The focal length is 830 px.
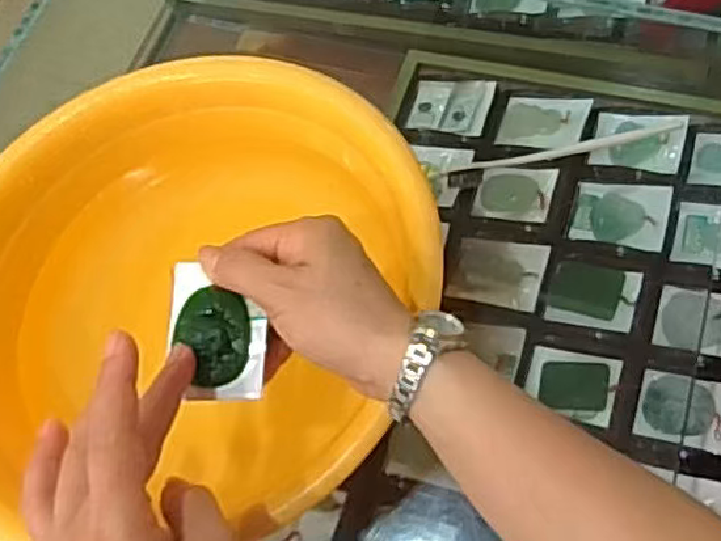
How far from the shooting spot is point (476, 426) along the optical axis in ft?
1.236

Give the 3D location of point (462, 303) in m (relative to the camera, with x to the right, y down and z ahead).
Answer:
(0.082, 0.024, 0.653)

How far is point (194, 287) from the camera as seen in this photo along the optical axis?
1.504 feet

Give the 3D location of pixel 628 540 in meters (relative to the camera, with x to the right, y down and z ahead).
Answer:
(0.110, 0.109, 0.336)

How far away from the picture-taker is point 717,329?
58.1 cm

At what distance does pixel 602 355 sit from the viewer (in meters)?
0.608

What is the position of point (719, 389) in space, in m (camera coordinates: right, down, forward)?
(0.256, 0.086, 0.567)

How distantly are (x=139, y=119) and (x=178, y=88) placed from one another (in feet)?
0.107

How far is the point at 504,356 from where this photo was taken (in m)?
0.613

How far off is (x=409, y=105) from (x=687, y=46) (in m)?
0.251

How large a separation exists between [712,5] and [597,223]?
0.195 metres

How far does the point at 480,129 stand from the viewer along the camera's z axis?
0.690 meters

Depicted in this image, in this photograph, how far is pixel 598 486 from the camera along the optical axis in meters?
0.351

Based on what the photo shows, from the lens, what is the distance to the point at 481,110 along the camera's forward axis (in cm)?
69.4

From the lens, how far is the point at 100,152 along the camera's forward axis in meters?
0.574

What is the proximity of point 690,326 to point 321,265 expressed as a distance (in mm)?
316

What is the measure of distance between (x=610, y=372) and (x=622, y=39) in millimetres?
301
